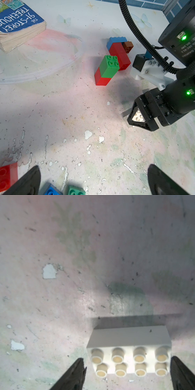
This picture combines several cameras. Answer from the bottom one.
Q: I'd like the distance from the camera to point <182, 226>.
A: 2.3 in.
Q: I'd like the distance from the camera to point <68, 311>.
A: 4.2 in.
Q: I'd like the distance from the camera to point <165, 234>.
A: 2.5 in.
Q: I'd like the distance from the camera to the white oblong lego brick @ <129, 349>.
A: 3.3 in.
